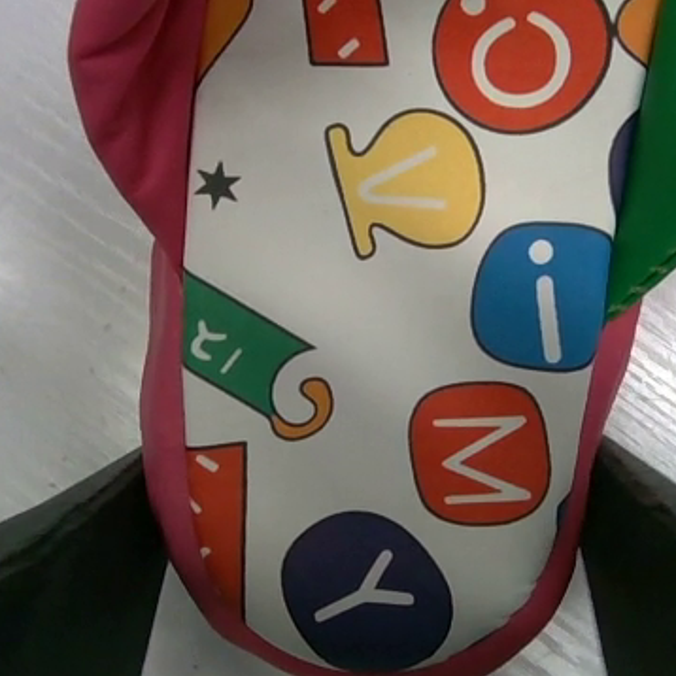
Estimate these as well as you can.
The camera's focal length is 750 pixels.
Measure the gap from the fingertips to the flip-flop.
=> 5.8 cm
